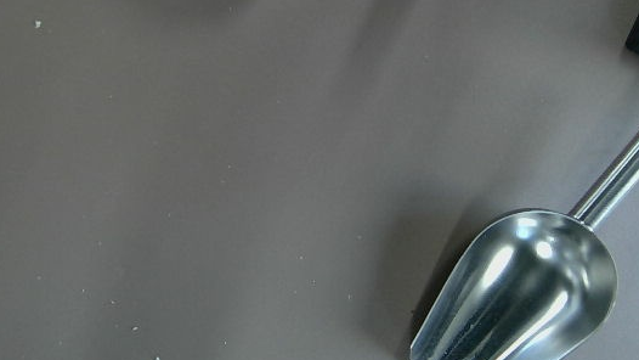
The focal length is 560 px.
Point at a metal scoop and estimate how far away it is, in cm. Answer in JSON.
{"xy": [520, 303], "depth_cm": 38.3}
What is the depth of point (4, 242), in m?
0.40
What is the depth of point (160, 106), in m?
0.41
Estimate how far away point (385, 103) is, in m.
0.41
